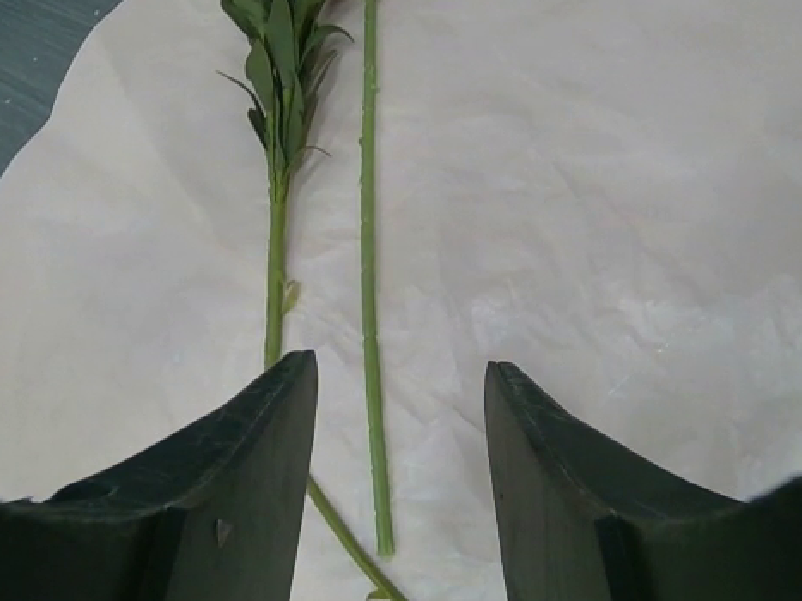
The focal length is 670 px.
If this photo were printed as a transparency, would the paper at (668, 100) appear on the left or right when viewed face-down?
=> left
After a vertical flip of this frame, where would the paper at (668, 100) appear: left or right?
=> right
